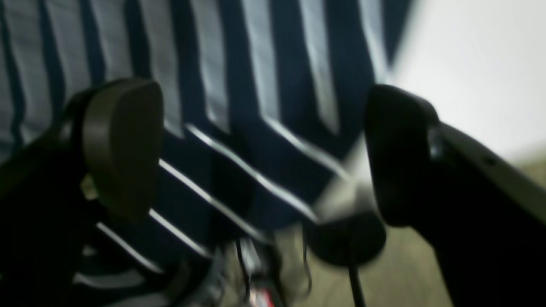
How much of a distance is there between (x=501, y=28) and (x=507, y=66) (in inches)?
0.71

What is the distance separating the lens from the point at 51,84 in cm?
19.6

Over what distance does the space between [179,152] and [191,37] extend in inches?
2.49

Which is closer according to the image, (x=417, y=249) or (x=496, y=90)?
(x=496, y=90)

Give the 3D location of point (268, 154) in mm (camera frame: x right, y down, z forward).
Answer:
(-3, 1, 180)

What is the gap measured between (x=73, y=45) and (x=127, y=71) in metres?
0.04

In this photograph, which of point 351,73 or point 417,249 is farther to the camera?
point 417,249

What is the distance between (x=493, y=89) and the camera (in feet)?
0.52

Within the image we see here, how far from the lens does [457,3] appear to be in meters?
0.16

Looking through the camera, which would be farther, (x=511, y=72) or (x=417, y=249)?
(x=417, y=249)

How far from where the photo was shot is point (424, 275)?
91.1 centimetres

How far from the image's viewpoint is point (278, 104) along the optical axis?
0.572 feet

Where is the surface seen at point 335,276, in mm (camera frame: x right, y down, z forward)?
(171, 338, 930)

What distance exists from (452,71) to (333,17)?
0.06 metres

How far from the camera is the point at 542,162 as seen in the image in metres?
0.79

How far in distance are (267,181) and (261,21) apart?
0.09m

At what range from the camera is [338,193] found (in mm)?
180

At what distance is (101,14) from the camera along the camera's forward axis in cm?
18.1

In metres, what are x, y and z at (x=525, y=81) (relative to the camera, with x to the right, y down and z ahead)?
(0.119, -0.034, 0.157)

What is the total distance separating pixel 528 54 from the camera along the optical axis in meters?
0.15

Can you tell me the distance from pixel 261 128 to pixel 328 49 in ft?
0.18
